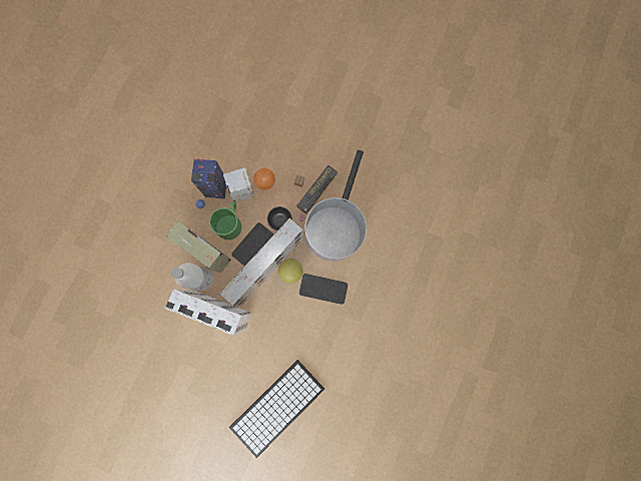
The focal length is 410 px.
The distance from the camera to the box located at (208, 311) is 3.7 ft.
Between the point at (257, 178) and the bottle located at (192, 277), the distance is 1.3 ft.
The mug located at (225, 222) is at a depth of 4.7 ft.
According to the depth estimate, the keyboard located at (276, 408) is 4.4 ft from the camera.
